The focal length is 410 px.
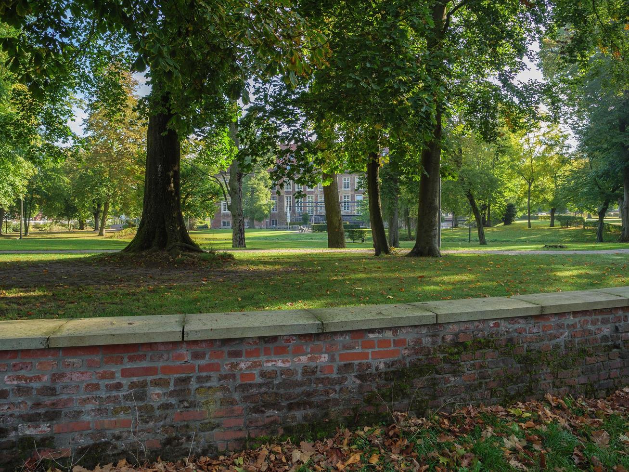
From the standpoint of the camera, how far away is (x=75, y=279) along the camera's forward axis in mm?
6570

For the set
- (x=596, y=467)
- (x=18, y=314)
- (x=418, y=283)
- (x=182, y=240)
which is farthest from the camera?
(x=182, y=240)

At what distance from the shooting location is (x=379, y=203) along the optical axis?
13820 millimetres

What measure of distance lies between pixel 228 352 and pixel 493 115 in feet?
37.5

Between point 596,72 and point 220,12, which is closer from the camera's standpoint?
point 220,12

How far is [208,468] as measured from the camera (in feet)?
10.1

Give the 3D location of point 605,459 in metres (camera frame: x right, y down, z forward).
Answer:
(2.26, 1.74, 3.21)

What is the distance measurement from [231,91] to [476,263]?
7.27m

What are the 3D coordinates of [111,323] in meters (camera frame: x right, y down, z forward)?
(-1.53, 0.66, 3.11)

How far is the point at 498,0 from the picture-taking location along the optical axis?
1060cm

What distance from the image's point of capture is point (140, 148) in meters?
27.8

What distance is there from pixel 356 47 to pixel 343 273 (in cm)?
396

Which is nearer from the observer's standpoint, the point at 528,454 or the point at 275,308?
the point at 528,454

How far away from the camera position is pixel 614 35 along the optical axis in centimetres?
1023

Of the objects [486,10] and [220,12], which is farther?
[486,10]

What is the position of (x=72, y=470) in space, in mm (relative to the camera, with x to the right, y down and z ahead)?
(-1699, 1647, 2900)

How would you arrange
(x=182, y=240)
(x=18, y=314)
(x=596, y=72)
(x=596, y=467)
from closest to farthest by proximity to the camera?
(x=596, y=467), (x=18, y=314), (x=182, y=240), (x=596, y=72)

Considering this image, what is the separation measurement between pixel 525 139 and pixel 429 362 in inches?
1578

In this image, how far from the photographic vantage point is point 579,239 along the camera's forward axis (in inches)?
1223

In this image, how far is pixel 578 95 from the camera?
2348 centimetres

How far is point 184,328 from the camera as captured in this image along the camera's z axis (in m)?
3.03

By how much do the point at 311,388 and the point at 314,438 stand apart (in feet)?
1.34

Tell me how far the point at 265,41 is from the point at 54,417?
13.4ft
